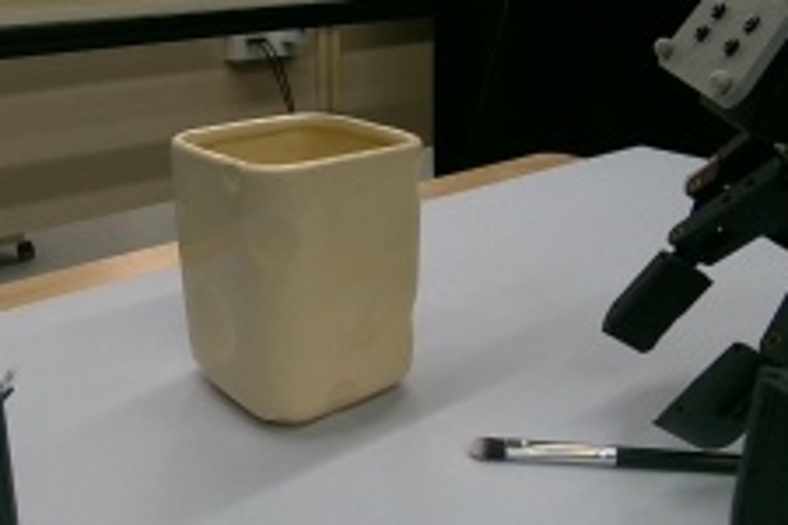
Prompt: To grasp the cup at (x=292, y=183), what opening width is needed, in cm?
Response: 9.4 centimeters

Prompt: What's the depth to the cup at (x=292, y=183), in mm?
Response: 262 millimeters

